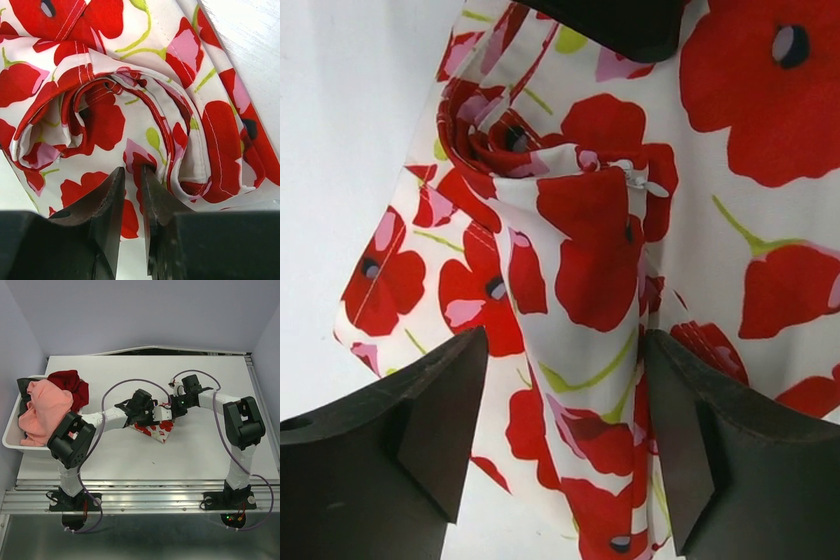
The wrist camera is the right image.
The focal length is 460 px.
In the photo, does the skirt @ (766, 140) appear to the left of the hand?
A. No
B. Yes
A
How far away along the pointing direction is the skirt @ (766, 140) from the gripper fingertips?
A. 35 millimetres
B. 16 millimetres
A
